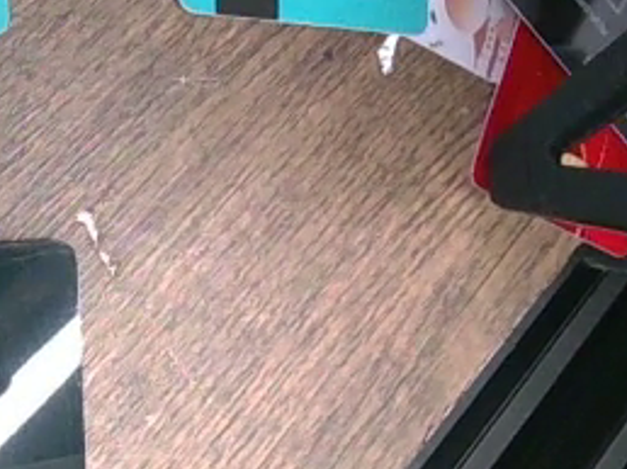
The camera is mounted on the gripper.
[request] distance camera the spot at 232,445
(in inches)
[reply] 7
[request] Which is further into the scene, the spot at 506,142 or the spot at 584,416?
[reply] spot at 584,416
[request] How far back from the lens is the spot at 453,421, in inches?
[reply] 8
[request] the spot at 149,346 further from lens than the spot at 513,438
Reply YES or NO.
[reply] NO
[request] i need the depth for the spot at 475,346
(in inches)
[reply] 8
